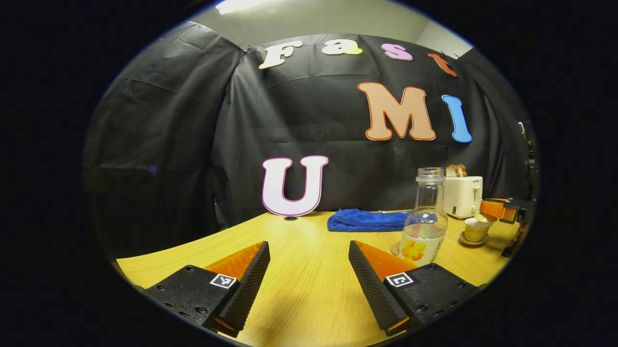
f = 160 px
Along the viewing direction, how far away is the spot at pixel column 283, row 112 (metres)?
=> The depth is 0.791 m.
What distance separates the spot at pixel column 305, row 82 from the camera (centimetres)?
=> 73.7 cm from the camera.
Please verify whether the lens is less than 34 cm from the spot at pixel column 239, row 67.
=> No
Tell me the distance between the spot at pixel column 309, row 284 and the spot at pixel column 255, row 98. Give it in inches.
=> About 40.8 in apart.
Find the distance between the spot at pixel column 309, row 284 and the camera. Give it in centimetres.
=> The camera is 19.0 cm from the spot at pixel column 309, row 284.
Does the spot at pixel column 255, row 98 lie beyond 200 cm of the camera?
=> No
